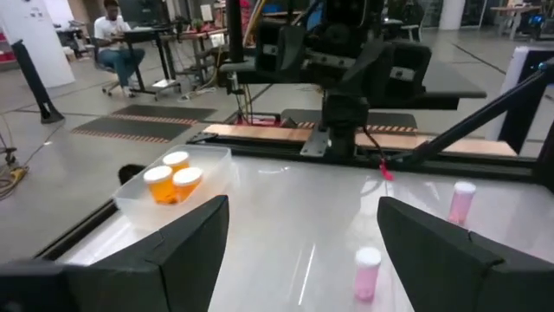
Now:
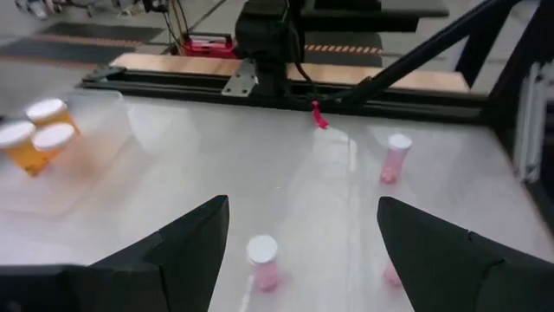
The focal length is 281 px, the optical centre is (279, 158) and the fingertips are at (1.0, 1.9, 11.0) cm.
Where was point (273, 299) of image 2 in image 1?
[371, 309]
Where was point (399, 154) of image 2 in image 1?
[466, 198]
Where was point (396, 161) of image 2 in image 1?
[463, 205]
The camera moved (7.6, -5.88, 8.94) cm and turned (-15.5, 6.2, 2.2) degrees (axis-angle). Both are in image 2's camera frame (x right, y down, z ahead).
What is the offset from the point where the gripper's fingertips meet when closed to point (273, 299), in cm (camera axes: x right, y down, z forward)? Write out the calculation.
Same point in image 1: (371, 309)
Lens distortion: small
Without the rotation = (371, 309) rotated by (15.5, -6.2, -2.2) degrees = (335, 216)
Disparity in y = 216 − 299 = -83 px
Pixels from centre = 216 − 158 = 58 px
Depth = (focal length × move down − pixels from centre × move ahead) / disparity = (281 × (-5.88) − 58 × 8.94) / (-83) = (-1652.28 − 518.52) / (-83) = -2170.8 / (-83) = 26.2 cm
Right of the camera = (x − centre x) × depth / focal length = (273 − 279) × 26.2 / 281 = -0.6 cm
Down from the camera = (y − centre y) × depth / focal length = (299 − 158) × 26.2 / 281 = 13.1 cm
Offset = (right, down, depth) − fingertips = (-0.6, 13.1, 26.2) − (1.0, 1.9, 11.0) = (-1.6, 11.2, 15.2) cm
Between the fingers? no
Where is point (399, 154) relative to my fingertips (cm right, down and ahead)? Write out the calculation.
Same point in image 1: (466, 198)
Lens distortion: small
Without the rotation = (466, 198) rotated by (15.5, -6.2, -2.2) degrees = (425, 115)
Disparity in y = 115 − 154 = -39 px
Pixels from centre = 115 − 158 = -43 px
Depth = (focal length × move down − pixels from centre × move ahead) / disparity = (281 × (-5.88) − (-43) × 8.94) / (-39) = (-1652.28 − (-384.42)) / (-39) = -1267.86 / (-39) = 32.5 cm
Right of the camera = (x − centre x) × depth / focal length = (399 − 279) × 32.5 / 281 = 13.9 cm
Down from the camera = (y − centre y) × depth / focal length = (154 − 158) × 32.5 / 281 = -0.5 cm
Offset = (right, down, depth) − fingertips = (13.9, -0.5, 32.5) − (1.0, 1.9, 11.0) = (12.9, -2.4, 21.5) cm
Between the fingers? no
